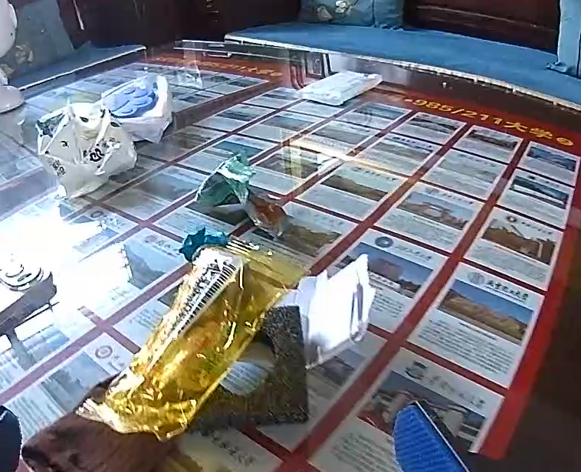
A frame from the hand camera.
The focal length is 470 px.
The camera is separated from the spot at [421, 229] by 15 in.
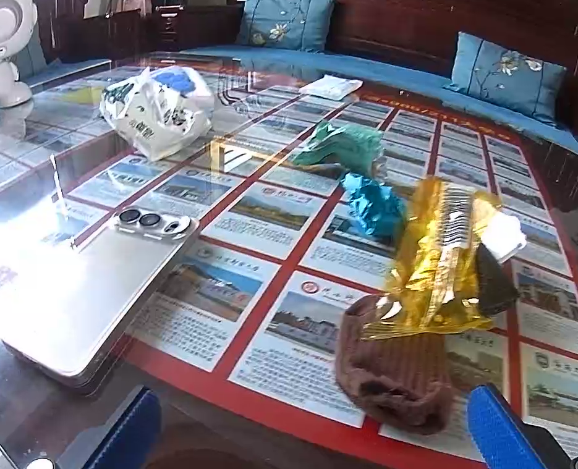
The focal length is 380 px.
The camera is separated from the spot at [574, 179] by 21 in.
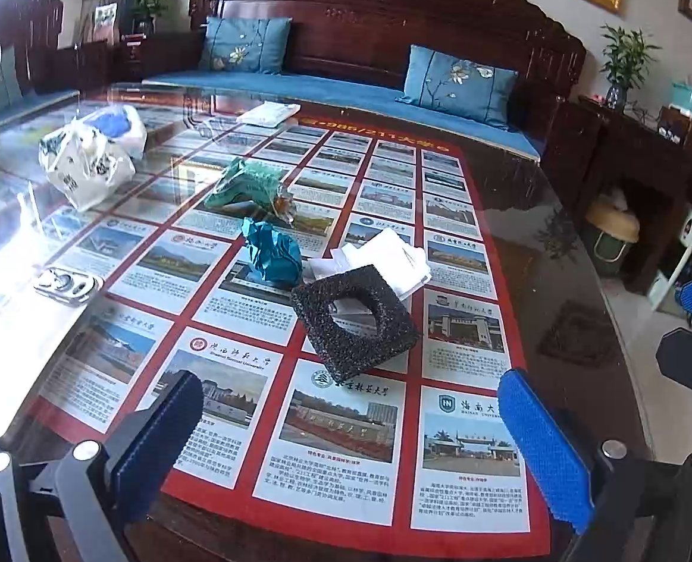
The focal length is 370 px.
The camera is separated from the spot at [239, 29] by 59 in.
